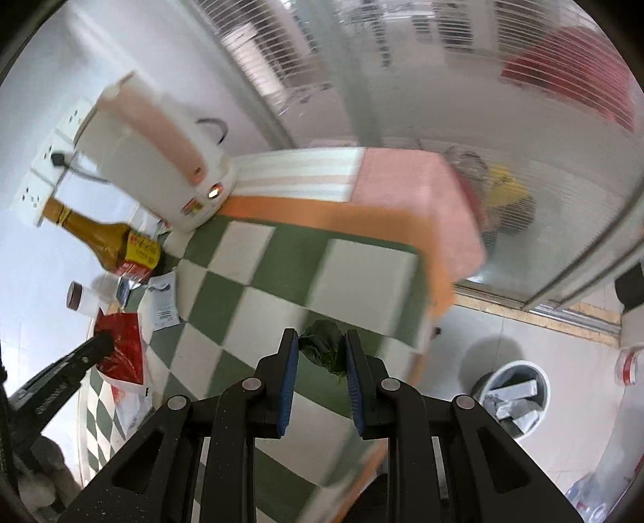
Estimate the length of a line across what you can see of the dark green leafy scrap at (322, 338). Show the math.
Actual size ≈ 2.6 cm
Opposite edges: (322, 318), (322, 367)
Size in the image = 367 - 318 = 49 px
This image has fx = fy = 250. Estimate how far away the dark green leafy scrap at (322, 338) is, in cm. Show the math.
Distance from the camera = focal length × actual size / size in the image = 250 × 2.6 / 49 = 13.3 cm
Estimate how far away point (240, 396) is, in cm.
6.7
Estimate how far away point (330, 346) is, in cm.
12.2
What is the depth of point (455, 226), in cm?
26.3
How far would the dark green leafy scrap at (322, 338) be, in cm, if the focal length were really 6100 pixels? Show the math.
Distance from the camera = focal length × actual size / size in the image = 6100 × 2.6 / 49 = 323.7 cm
